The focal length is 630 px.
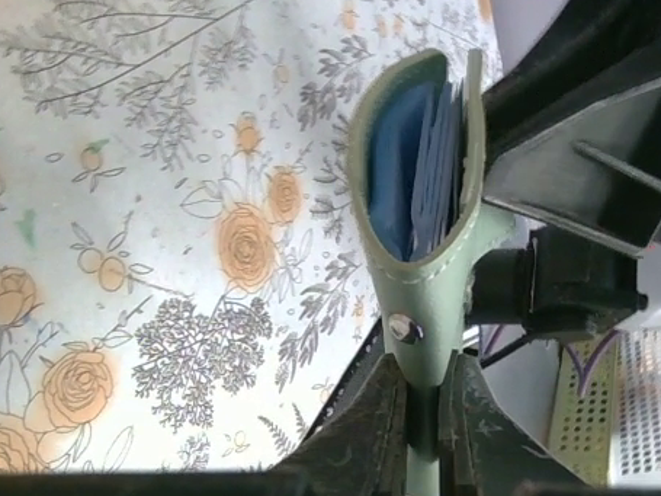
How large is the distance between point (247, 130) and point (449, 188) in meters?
0.215

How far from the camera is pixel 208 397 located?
0.286 meters

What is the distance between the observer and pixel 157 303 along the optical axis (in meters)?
0.266

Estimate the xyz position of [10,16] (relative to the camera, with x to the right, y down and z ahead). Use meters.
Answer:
(-0.100, -0.073, 0.225)

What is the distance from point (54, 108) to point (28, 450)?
11.5 centimetres

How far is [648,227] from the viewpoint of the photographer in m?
0.191

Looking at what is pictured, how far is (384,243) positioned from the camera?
0.363ft

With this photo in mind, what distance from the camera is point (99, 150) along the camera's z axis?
0.249 metres

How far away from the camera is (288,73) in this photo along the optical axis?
35.2cm

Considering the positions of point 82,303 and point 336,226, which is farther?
point 336,226

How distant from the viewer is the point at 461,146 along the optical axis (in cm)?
12.4

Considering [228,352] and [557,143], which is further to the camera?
[228,352]

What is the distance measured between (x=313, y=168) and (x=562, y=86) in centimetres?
20.2

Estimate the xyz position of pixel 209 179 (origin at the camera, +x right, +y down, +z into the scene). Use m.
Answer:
(-0.052, -0.030, 0.295)

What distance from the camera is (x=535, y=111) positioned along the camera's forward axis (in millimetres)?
175

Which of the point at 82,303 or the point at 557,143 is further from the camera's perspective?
the point at 82,303

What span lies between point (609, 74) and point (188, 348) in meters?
0.199

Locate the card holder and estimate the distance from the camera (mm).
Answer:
[378,226], 111 mm
